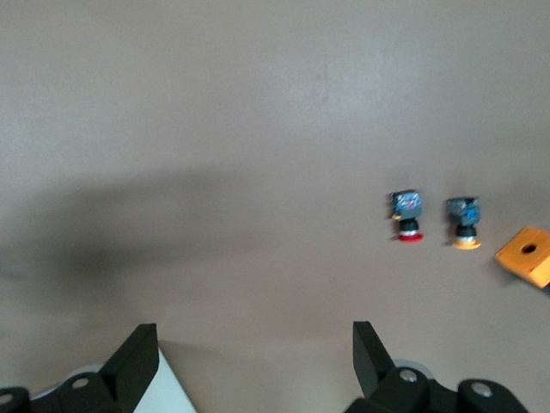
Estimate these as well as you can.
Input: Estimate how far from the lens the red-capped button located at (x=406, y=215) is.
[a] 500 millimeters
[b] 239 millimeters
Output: [a]
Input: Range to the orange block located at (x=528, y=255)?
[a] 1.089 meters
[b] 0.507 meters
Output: [b]
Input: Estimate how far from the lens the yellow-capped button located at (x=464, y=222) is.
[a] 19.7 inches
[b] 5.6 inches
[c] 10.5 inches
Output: [a]
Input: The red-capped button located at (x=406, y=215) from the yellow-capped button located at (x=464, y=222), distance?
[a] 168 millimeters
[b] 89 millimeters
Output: [b]
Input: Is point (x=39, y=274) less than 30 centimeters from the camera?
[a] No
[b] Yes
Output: [a]
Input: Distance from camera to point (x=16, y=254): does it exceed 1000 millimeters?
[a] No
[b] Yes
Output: [a]
